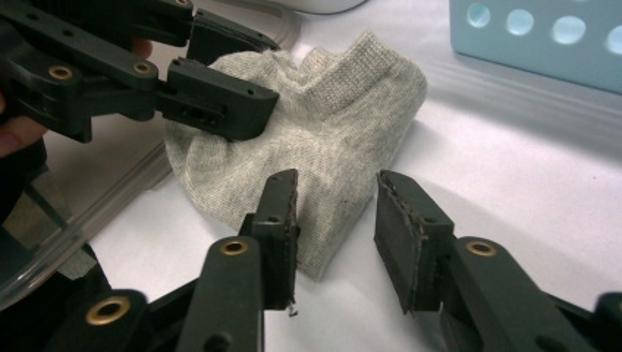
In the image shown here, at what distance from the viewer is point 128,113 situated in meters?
0.11

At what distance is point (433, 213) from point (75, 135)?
0.410 feet

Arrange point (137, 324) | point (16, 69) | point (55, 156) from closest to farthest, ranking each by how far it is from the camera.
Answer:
point (137, 324) → point (16, 69) → point (55, 156)

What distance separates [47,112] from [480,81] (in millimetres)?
157

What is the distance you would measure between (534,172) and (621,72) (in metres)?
0.04

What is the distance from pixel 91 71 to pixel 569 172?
0.16 m

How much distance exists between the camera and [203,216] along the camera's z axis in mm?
139

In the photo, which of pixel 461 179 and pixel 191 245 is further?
pixel 191 245

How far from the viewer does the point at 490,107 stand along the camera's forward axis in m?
0.12

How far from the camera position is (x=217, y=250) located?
0.209 ft

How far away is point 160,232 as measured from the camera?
142 millimetres

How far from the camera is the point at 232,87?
0.331ft

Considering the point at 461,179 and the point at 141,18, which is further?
the point at 141,18

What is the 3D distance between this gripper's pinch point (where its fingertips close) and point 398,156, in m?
0.03

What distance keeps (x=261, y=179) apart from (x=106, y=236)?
9.8cm

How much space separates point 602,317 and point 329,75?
3.24 inches

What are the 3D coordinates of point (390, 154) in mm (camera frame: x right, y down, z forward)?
(28, -7, 109)

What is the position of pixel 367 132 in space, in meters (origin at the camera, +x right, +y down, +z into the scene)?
(0.018, -0.013, 0.099)

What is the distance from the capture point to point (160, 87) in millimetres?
107

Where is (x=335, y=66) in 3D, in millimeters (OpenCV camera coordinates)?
(8, -33, 96)

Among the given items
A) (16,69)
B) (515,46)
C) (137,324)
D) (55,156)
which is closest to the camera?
(137,324)

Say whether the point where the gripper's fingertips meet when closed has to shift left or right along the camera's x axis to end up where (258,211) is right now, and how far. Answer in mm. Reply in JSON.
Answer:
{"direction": "left", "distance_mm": 20}

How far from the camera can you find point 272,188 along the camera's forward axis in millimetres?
83

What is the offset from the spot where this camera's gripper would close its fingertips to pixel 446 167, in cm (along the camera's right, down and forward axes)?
(4.0, -0.9, 0.2)

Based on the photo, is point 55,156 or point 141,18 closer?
point 141,18

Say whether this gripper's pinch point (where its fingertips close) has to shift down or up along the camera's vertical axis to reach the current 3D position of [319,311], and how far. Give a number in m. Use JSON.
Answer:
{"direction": "down", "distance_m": 0.037}

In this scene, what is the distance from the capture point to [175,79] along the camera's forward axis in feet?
0.34
